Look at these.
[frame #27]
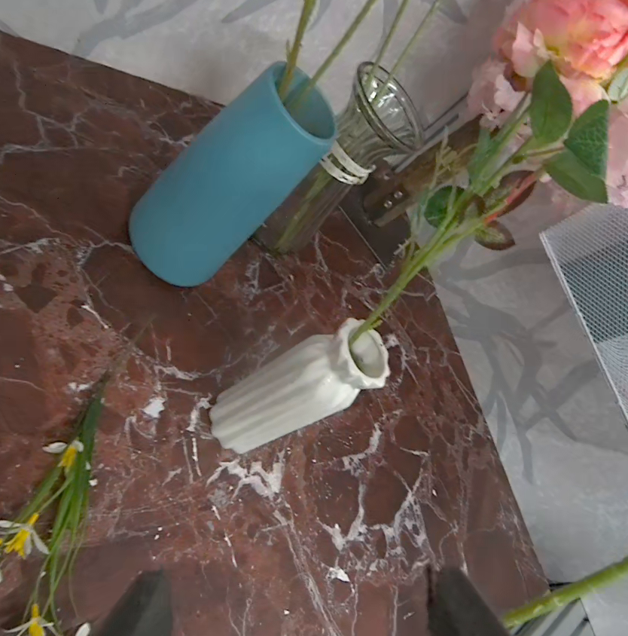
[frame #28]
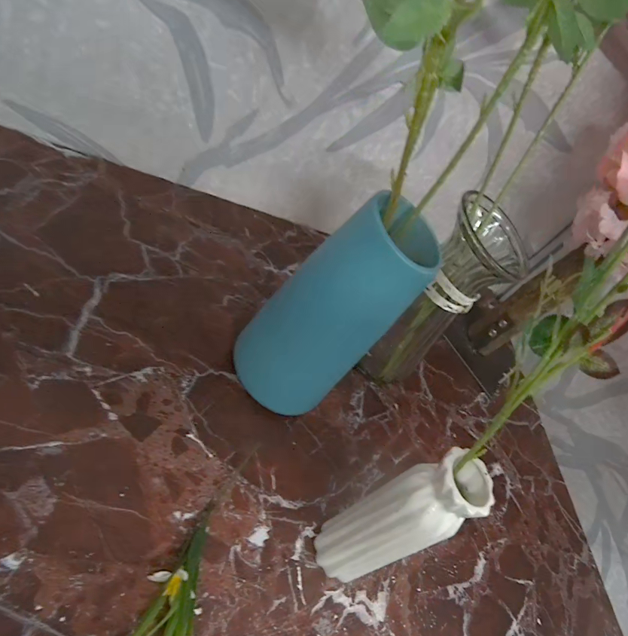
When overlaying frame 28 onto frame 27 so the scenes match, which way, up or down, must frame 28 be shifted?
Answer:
Up.
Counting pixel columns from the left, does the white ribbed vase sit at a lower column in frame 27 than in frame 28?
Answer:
Yes.
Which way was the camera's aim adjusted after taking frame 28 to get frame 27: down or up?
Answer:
Down.
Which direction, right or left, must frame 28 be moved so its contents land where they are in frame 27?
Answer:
Left.
